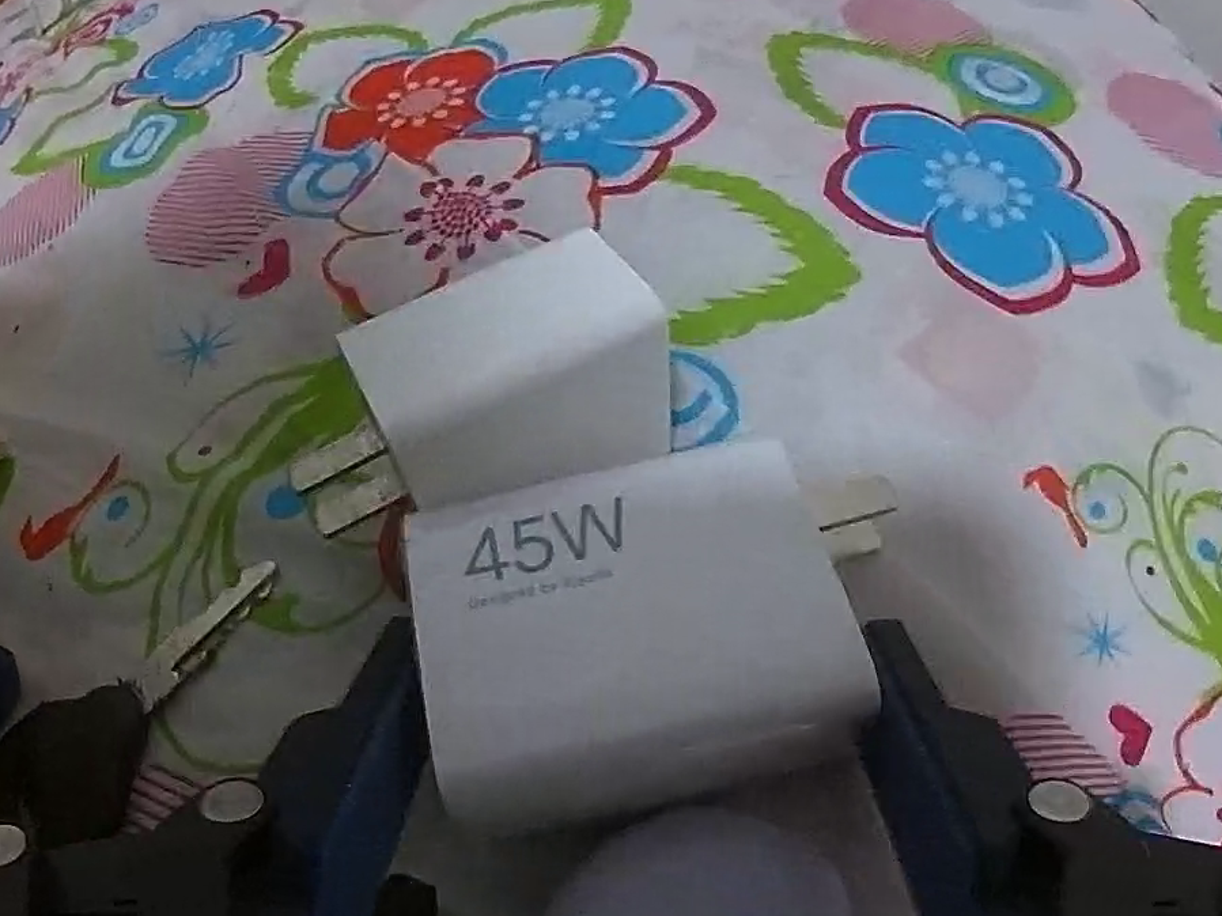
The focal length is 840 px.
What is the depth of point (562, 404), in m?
0.123
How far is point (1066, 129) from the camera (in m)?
0.216
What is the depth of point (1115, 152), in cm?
20.8
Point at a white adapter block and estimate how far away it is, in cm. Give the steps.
Position in the image: (638, 636)
Edge pixels: (423, 685), (844, 589)
Apparent span = sqrt((844 - 423)^2 + (685 - 589)^2) = 432 px
Physical span: about 5.5 cm
Depth = focal length * physical span / apparent span = 840 * 5.5 / 432 = 10.7 cm
